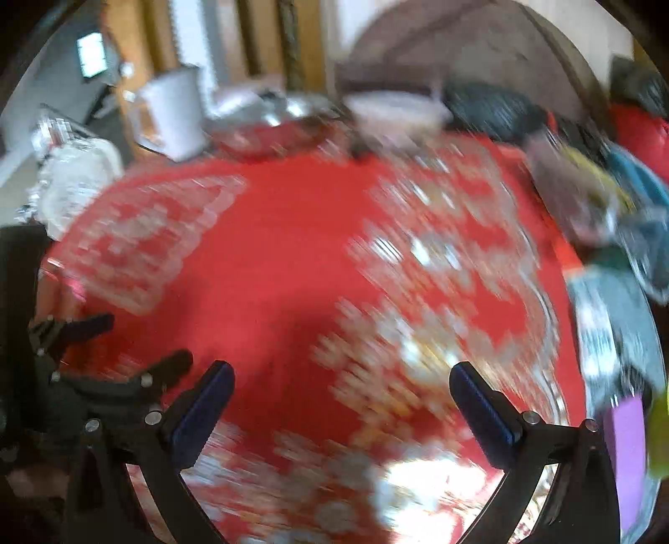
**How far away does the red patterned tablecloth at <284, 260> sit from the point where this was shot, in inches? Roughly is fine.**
10in.

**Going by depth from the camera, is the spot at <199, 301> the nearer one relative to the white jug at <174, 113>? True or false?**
True.

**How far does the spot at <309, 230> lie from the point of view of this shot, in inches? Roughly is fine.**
11in.

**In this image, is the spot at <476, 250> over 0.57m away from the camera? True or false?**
False.

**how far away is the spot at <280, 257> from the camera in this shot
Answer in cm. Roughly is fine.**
26cm.

